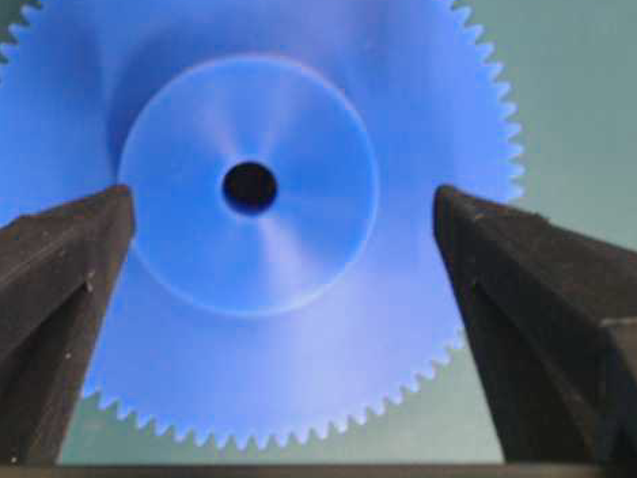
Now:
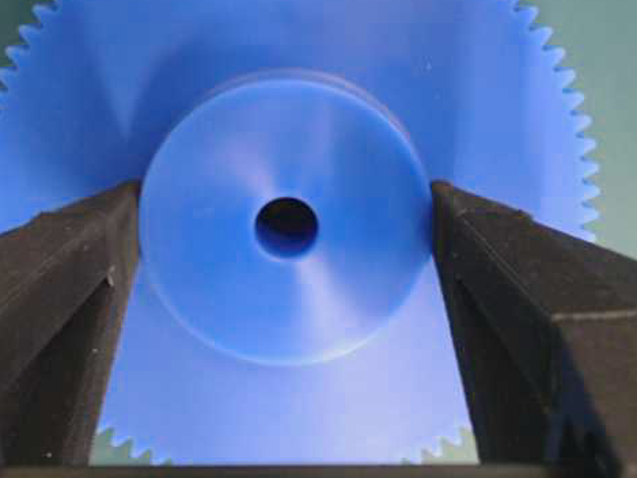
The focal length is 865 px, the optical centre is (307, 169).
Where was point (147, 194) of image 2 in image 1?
[122, 155]
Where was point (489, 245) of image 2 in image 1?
on the gripper
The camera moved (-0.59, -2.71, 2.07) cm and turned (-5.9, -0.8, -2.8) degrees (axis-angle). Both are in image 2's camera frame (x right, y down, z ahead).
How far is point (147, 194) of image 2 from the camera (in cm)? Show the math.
Match in image 1: (122, 155)
Lens distortion: small
Without the rotation = (122, 155) rotated by (5.9, 0.8, 2.8) degrees = (136, 57)
Disparity in y = 57 − 194 = -137 px
Pixels from centre = 57 − 169 = -112 px
Depth = (focal length × move down − pixels from centre × move ahead) / disparity = (865 × (-2.71) − (-112) × 2.07) / (-137) = (-2344.15 − (-231.84)) / (-137) = -2112.31 / (-137) = 15.4 cm
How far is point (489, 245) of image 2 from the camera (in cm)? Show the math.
Match in image 1: it moves with the camera, so can't triangulate
Estimated depth ≈ 12.9 cm
